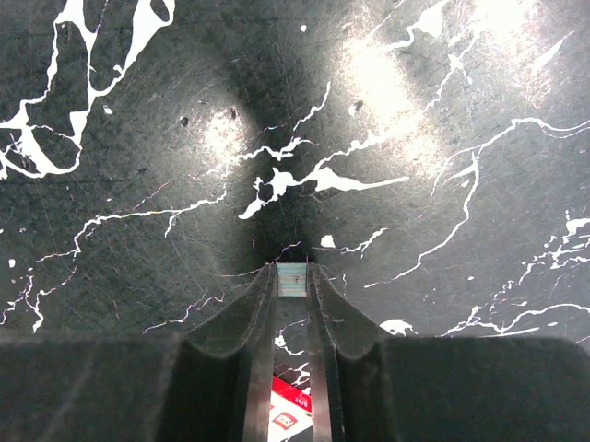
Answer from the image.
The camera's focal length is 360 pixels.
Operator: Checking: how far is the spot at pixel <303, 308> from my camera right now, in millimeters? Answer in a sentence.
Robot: It's about 161 millimetres away.
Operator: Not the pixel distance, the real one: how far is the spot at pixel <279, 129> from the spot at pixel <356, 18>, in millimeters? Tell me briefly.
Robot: roughly 41 millimetres
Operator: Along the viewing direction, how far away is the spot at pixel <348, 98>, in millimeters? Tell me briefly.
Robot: Approximately 120 millimetres.
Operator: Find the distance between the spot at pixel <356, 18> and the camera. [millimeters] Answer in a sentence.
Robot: It's roughly 109 millimetres from the lens.
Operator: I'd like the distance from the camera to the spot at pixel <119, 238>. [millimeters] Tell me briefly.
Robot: Close to 145 millimetres.
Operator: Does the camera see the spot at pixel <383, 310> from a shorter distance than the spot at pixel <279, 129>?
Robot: no
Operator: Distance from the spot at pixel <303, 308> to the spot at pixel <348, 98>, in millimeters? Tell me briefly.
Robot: Somewhere around 90 millimetres.
